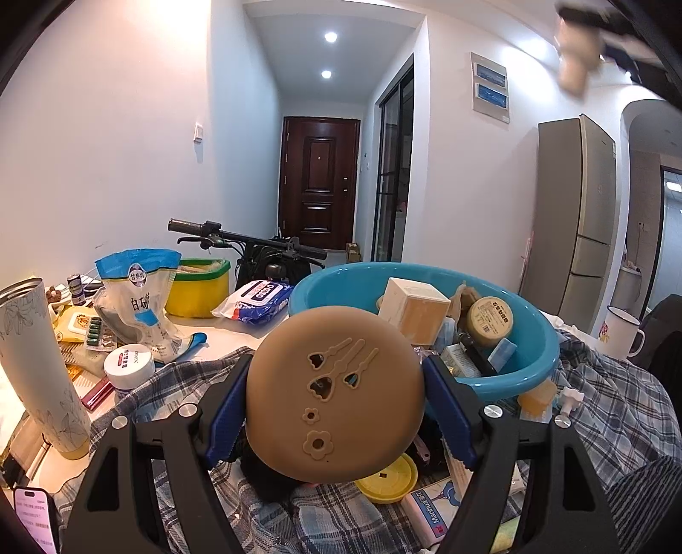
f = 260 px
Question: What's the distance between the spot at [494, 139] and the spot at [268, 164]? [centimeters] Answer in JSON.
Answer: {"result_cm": 245}

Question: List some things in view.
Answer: Blue basin, brown disc, fridge, mug, phone, bicycle handlebars, plaid cloth, door

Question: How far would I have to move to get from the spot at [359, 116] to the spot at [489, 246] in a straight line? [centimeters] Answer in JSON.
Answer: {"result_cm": 313}

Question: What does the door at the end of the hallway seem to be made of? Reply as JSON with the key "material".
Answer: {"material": "wood"}

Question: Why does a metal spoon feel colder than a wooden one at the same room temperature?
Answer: Metal conducts heat away from your hand faster than wood does.

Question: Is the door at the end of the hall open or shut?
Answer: Shut

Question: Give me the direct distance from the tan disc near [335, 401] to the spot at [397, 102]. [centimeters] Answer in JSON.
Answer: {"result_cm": 283}

